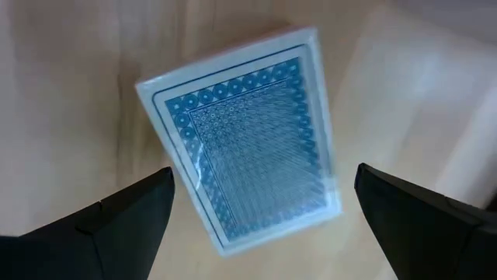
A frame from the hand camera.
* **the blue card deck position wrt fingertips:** 1.0 centimeters to the left, 1.9 centimeters up, 0.1 centimeters back.
